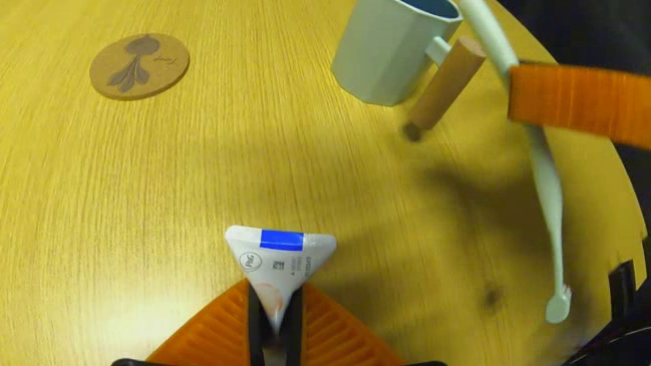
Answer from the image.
What's the length of the vector from pixel (293,363) to the toothpaste at pixel (279,257)? Answer in a sentence. I get 2.0 in.
So how far away from us is pixel (338,90) in this picture? Answer in a sentence. Pixel (338,90) sits about 10.6 in away.
Say which is more distant from the camera: the toothpaste at pixel (279,257) or pixel (486,272). Answer in a sentence. Pixel (486,272) sits farther back.
What's the distance between pixel (216,357) and pixel (382,277)? Tell me briefly. Around 5.1 in, point to point.
I'm checking: pixel (293,363) further than 2.2 in from the camera? Answer yes or no. Yes.
